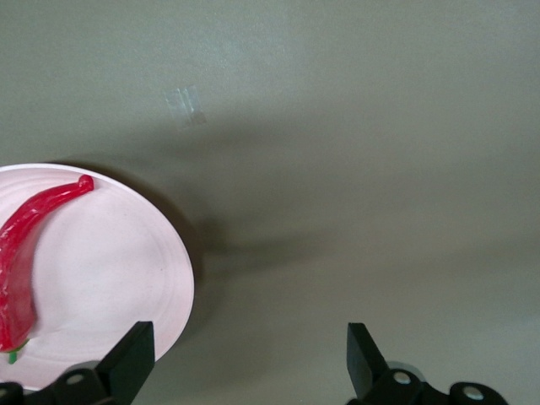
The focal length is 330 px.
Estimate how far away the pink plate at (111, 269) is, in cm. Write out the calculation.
Real size ≈ 13.1 cm
Opposite edges: (33, 276), (192, 276)
Size in the image = 192 - 33 = 159 px
Distance from the camera = focal length × real size / size in the image = 330 × 13.1 / 159 = 27.2 cm
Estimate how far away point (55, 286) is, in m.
0.272
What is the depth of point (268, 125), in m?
0.266
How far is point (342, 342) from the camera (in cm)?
34.7
